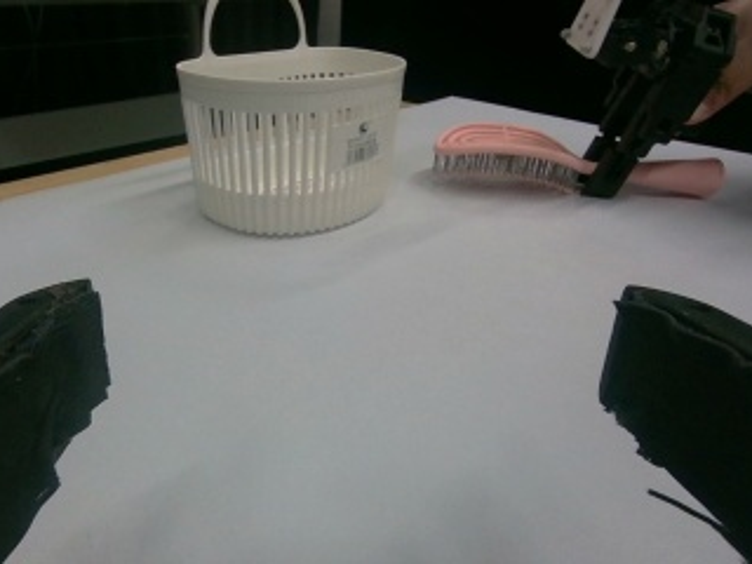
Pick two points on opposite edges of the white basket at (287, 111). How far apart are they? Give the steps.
True size ≈ 13.9 cm
Edges: (184, 117), (395, 117)
Size in pixels = 395 - 184 = 211 px
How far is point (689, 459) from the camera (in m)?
0.075
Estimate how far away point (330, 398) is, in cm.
21.7
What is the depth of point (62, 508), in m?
0.171
